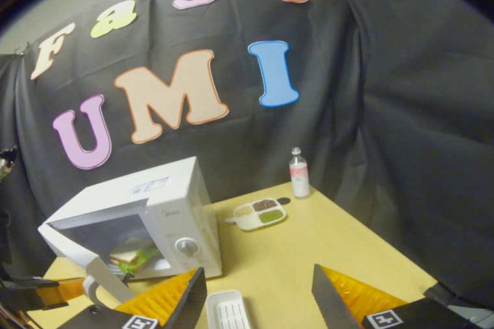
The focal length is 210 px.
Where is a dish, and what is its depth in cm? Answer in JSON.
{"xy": [259, 212], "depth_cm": 66.6}
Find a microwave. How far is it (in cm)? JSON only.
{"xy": [151, 218], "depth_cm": 33.8}
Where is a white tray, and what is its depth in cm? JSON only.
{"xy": [231, 321], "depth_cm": 30.1}
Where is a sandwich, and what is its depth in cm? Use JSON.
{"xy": [132, 258], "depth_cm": 40.7}
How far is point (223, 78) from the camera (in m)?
0.619
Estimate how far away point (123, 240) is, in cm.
51.2
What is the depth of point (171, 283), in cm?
11.1
